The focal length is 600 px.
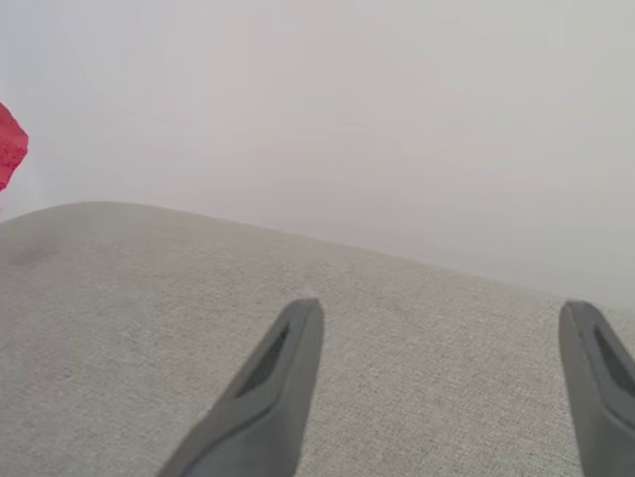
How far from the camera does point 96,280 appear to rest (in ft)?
1.551

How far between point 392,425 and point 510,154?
288 millimetres

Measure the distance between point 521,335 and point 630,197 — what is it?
0.628ft

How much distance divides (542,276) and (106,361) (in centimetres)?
35.5

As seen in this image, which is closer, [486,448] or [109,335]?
[486,448]

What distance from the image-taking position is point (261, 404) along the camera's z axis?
9.1 cm

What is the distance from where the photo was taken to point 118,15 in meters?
0.712

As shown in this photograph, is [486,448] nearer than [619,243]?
Yes

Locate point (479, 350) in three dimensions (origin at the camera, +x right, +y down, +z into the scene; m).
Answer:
(0.091, 0.064, 0.333)

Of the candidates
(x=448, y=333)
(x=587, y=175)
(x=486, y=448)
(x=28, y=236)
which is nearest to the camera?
(x=486, y=448)

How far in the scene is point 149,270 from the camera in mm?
477

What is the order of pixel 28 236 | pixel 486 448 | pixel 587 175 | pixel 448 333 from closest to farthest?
pixel 486 448 < pixel 448 333 < pixel 587 175 < pixel 28 236

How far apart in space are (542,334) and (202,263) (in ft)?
0.841

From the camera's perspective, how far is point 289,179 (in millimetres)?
655

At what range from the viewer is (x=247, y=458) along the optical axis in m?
0.085

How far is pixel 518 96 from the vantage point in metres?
0.465

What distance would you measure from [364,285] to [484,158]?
0.580 feet

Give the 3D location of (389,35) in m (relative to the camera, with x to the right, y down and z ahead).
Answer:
(0.062, -0.175, 0.511)

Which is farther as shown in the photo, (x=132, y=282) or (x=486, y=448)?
(x=132, y=282)

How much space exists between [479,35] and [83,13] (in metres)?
0.501

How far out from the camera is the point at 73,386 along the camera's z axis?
1.165ft

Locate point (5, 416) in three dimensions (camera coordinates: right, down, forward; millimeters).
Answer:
(-156, 91, 342)

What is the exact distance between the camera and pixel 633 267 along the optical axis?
0.469m
